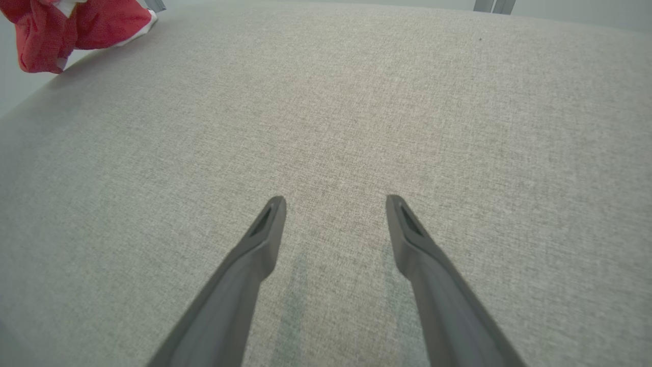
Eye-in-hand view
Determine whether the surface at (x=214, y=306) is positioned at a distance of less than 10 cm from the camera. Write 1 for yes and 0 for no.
1
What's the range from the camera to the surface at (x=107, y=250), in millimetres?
168 mm
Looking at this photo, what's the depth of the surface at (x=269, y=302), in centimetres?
13.2 cm
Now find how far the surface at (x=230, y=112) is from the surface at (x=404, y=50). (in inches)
6.6 in
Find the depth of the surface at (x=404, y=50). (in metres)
0.231 m
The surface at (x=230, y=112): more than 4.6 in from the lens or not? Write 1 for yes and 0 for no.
1
